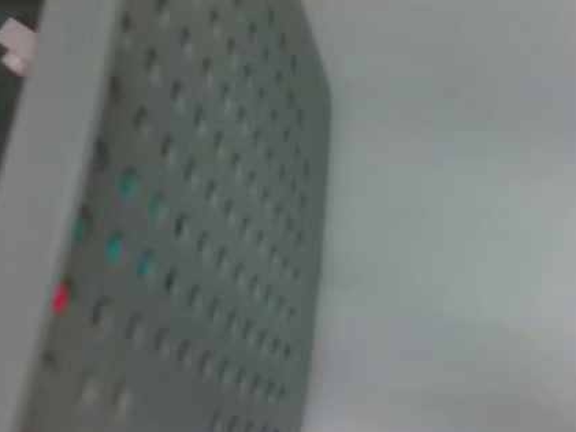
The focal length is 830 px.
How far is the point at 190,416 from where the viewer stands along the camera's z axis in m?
0.15

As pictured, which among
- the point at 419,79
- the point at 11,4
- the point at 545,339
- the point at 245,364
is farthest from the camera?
the point at 11,4

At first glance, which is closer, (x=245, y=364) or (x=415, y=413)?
(x=245, y=364)

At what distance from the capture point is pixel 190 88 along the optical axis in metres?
0.15

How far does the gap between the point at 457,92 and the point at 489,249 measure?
5.2 centimetres

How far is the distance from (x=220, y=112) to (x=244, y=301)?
41 mm

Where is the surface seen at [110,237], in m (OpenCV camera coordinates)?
(-0.025, 0.003, 0.121)

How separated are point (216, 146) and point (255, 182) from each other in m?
0.02

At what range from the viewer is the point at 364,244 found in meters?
0.25

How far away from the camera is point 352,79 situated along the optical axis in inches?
10.58

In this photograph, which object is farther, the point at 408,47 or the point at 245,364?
the point at 408,47

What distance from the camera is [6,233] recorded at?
9.7cm

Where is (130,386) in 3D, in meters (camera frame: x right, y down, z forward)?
(-0.024, 0.026, 0.130)

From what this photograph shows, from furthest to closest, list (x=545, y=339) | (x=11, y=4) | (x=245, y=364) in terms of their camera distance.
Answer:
(x=11, y=4) → (x=545, y=339) → (x=245, y=364)

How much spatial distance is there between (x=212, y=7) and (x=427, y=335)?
0.394 feet

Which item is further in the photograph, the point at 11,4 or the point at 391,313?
the point at 11,4

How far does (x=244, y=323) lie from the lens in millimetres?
176

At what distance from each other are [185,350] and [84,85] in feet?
0.20

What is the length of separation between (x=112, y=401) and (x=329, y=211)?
0.454ft

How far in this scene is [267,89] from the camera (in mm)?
188

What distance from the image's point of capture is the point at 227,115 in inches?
6.47

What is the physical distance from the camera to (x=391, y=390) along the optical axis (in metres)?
0.23

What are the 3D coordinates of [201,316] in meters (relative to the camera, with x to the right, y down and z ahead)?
(-0.016, 0.019, 0.154)
